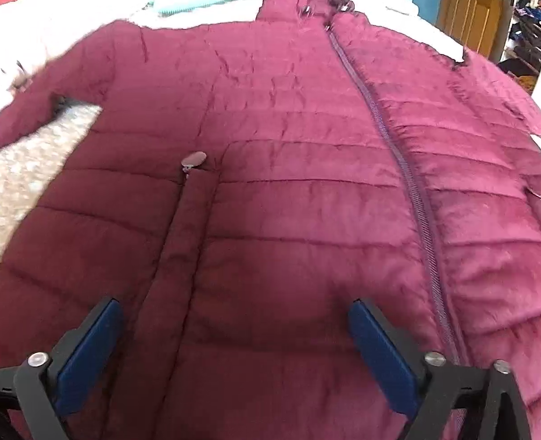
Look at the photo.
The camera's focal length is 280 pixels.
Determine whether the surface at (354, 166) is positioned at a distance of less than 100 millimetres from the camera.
No

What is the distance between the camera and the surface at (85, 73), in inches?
Roughly 9.6 inches

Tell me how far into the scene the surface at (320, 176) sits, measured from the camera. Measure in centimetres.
Roughly 17.2 centimetres

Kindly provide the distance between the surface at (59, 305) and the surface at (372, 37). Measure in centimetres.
Roughly 49.3 centimetres

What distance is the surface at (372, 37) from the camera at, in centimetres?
Roughly 34.5 centimetres

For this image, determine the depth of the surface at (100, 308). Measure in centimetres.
Roughly 8.9 centimetres

